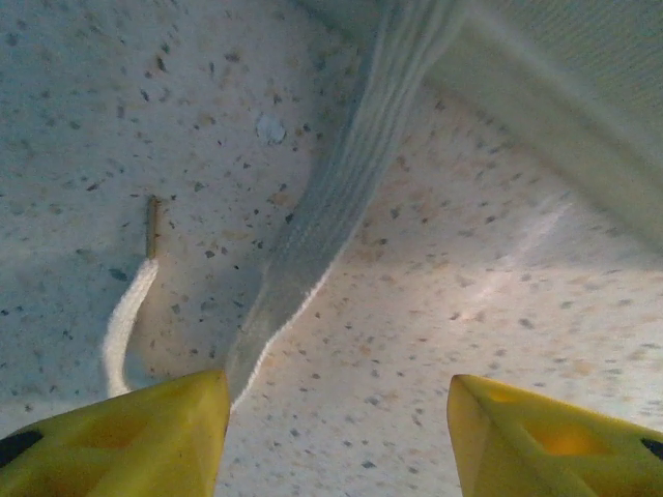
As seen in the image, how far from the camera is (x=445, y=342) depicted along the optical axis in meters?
0.126

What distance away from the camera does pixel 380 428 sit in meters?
0.137

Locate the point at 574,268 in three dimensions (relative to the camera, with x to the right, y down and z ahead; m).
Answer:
(0.071, 0.006, 0.117)

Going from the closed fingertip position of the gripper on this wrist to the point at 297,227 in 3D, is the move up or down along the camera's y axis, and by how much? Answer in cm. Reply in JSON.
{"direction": "up", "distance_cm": 4.0}

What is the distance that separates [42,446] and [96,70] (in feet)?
0.295

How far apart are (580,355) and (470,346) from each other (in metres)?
0.035

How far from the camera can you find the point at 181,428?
6.9cm

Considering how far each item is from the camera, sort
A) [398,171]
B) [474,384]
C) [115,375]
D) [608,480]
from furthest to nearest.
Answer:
[115,375], [398,171], [474,384], [608,480]

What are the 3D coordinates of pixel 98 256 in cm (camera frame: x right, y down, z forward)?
(-7.0, 0.3, 12.0)

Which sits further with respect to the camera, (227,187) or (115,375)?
(115,375)

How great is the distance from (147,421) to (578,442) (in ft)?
0.244

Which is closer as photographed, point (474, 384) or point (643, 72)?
point (643, 72)

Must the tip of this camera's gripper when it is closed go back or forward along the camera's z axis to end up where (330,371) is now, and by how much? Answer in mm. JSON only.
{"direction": "forward", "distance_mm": 37}

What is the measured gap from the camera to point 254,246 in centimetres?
11.8

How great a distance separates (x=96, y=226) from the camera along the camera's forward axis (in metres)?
0.117

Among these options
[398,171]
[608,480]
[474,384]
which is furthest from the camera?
[398,171]

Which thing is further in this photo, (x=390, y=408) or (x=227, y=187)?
(x=390, y=408)

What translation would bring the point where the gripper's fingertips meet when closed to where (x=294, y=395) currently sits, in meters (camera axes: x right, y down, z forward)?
(-0.013, 0.015, 0.041)

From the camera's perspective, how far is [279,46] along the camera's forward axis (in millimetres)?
101

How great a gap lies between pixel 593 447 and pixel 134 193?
0.120m

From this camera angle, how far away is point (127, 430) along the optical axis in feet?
0.237

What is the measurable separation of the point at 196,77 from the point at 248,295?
6.3 centimetres

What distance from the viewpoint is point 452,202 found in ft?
0.367

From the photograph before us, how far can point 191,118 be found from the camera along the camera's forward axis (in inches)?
4.22

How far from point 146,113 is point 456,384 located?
103 mm

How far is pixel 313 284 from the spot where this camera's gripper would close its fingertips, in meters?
0.037

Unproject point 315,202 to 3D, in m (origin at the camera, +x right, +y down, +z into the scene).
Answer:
(-0.004, -0.013, 0.113)
